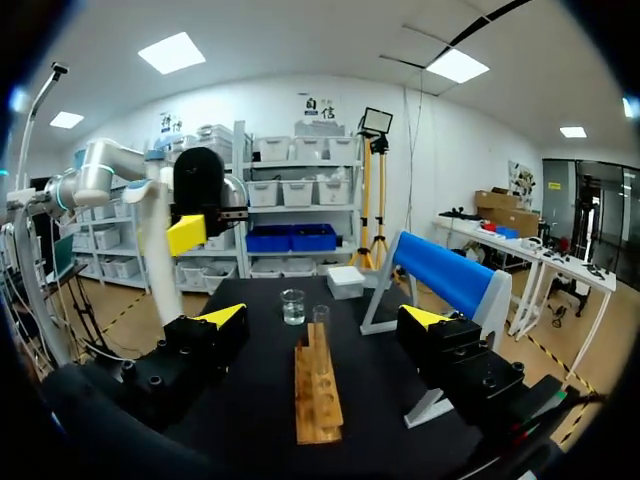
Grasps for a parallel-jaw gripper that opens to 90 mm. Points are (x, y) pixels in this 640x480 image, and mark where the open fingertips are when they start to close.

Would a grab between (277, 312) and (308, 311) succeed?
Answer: No

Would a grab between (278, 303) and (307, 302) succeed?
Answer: Yes

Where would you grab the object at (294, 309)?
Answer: [[278, 305], [308, 303]]

